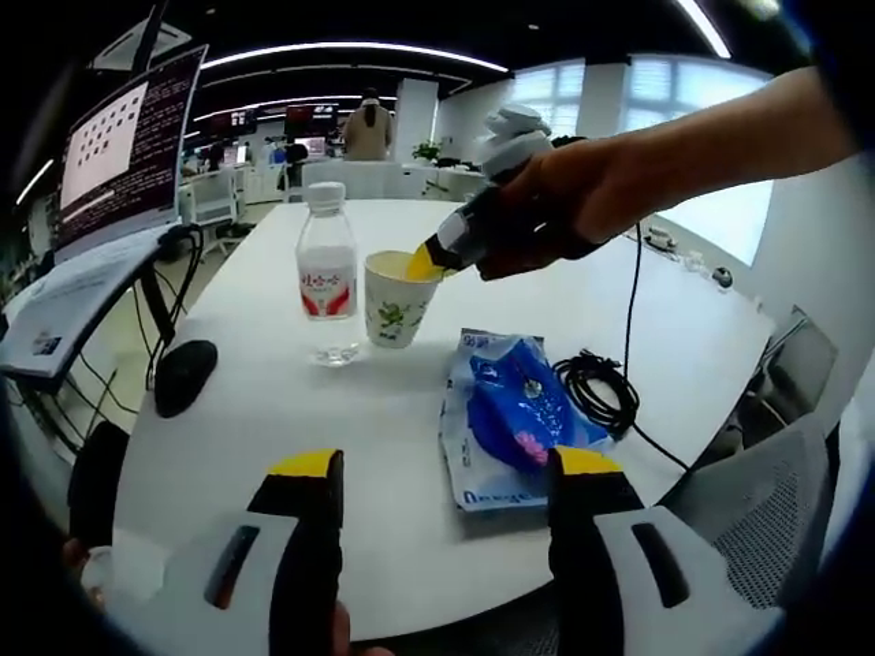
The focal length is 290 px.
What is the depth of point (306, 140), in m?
2.497
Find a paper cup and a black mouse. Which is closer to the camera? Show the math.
Paper cup: at (397, 301), depth: about 26.1 cm
Black mouse: at (198, 351), depth: about 22.5 cm
Comparison: 22.5 < 26.1
Closer: black mouse
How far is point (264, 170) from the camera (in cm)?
353.2
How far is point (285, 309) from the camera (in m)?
0.348
